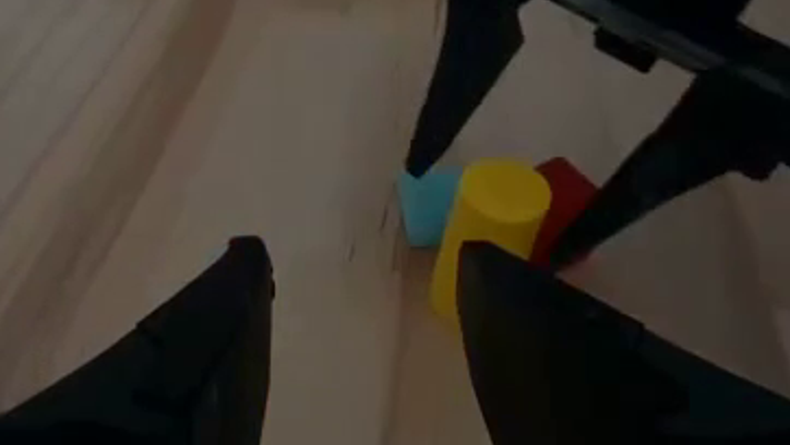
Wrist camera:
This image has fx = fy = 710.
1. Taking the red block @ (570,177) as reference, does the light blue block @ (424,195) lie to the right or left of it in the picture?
left
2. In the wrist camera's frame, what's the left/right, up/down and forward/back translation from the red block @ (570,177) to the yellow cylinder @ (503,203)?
left by 37 mm; down by 7 mm; back by 43 mm
